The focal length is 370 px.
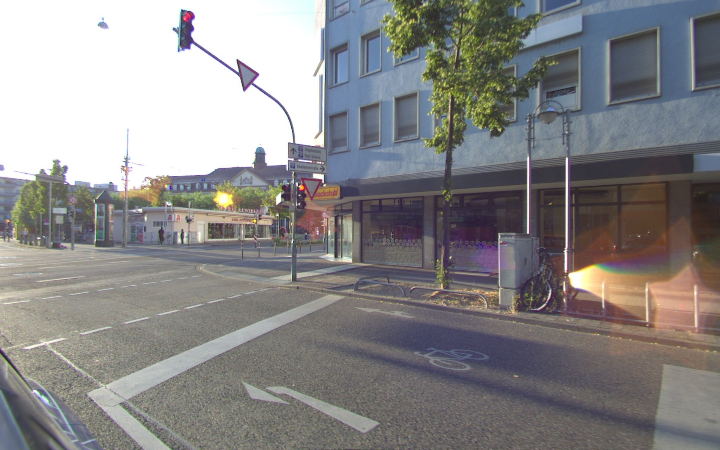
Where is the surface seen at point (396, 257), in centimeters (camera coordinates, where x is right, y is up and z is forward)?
(169, -129, 1496)

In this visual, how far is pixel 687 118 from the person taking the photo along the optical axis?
9347 mm

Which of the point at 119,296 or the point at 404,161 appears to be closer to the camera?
the point at 119,296

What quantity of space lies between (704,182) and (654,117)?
2.00m

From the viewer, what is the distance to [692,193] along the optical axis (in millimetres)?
9252

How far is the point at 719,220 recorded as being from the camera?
12.8 metres

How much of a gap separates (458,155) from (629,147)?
490cm

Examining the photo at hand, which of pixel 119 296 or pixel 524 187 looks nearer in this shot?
pixel 119 296

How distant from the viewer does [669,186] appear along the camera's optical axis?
37.0 ft

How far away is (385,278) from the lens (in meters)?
12.3

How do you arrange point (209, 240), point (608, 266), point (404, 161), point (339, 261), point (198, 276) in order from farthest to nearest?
point (209, 240), point (339, 261), point (404, 161), point (198, 276), point (608, 266)

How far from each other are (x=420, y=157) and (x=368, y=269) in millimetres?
4630

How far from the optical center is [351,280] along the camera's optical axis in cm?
1204

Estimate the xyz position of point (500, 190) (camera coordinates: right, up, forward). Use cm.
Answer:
(452, 100, 1160)

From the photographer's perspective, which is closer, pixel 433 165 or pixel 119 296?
pixel 119 296

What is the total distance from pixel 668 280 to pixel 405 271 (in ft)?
24.6

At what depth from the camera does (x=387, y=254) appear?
49.9 ft

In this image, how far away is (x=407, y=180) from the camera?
14.6 m

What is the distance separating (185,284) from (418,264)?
8130 mm

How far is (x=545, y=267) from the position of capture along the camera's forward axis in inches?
288

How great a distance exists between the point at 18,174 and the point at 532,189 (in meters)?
33.7

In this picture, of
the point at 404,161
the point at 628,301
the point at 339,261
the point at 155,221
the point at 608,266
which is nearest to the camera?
the point at 628,301

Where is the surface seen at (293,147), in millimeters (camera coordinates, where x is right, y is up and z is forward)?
(-1938, 2347, 11908)
